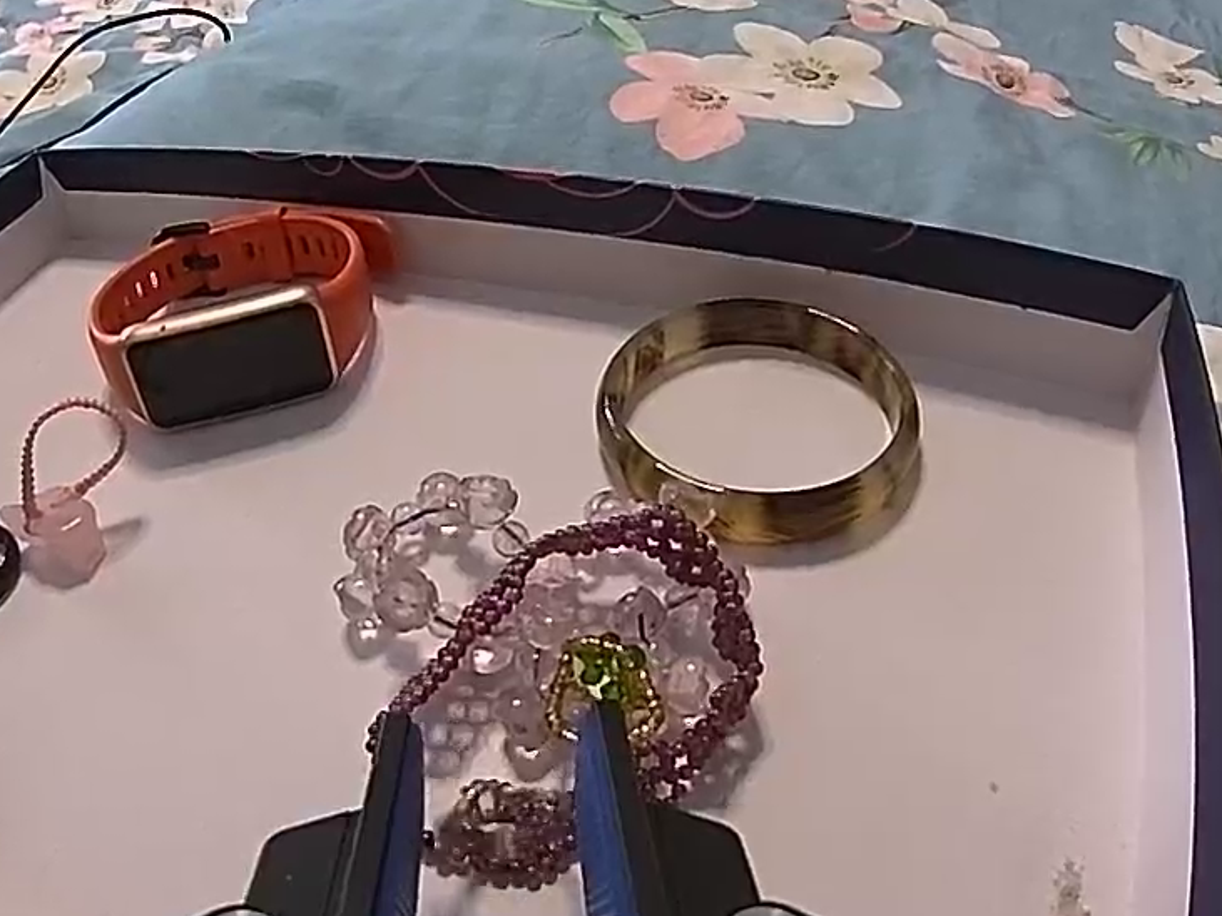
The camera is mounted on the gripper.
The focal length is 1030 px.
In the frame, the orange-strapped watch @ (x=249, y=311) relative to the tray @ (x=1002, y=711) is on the left.
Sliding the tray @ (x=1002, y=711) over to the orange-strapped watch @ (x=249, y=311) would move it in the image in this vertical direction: up.
